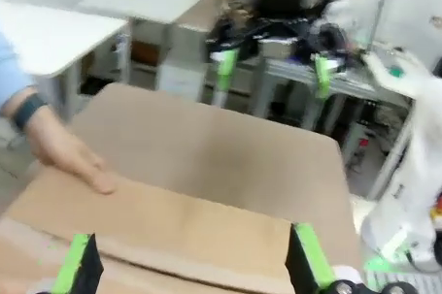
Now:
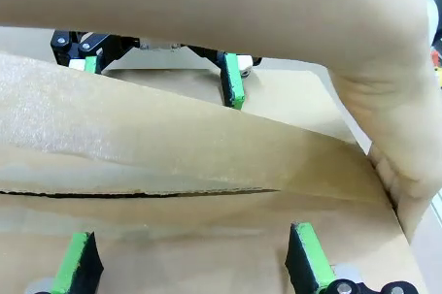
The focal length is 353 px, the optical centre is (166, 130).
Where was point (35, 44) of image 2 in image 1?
[126, 127]
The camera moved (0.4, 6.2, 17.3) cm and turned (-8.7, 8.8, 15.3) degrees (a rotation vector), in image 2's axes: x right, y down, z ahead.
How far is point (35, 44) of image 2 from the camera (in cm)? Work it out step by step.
Match in image 1: (126, 127)
Lens distortion: too large to triangulate
Depth by eye ≈ 52.2 cm
